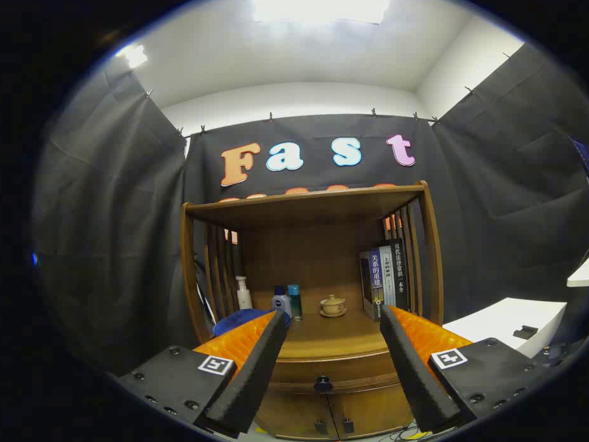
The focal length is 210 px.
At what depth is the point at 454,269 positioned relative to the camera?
98.8cm

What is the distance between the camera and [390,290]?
0.52m

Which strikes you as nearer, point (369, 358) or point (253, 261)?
point (369, 358)

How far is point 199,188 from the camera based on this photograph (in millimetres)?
1329

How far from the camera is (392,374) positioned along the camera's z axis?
0.995 feet

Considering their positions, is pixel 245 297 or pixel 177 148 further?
pixel 177 148

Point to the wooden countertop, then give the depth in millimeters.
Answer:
[331, 336], 464 millimeters

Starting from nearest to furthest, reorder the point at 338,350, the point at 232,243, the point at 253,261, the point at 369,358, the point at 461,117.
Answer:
the point at 369,358 → the point at 338,350 → the point at 232,243 → the point at 253,261 → the point at 461,117

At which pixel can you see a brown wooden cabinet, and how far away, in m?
[312, 270], 0.754 m

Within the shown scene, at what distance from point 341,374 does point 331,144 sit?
1401 millimetres

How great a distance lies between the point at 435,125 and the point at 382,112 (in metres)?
0.51

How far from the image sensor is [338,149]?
1.29m

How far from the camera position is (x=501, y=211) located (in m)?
0.78

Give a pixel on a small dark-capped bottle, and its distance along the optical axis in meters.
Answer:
(281, 301), 0.655 meters

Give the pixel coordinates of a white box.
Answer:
(505, 323)

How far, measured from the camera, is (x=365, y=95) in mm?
1883

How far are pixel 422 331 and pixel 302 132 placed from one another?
151.7cm

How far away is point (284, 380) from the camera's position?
13.28 inches

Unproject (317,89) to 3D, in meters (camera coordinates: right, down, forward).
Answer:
(0.182, -1.745, 1.926)

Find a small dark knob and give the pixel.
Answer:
[322,385]

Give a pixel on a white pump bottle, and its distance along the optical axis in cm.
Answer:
[243, 293], 65.4 cm

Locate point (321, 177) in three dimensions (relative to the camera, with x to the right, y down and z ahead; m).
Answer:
(0.156, -0.305, 1.234)

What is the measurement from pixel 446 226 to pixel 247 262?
3.921 feet
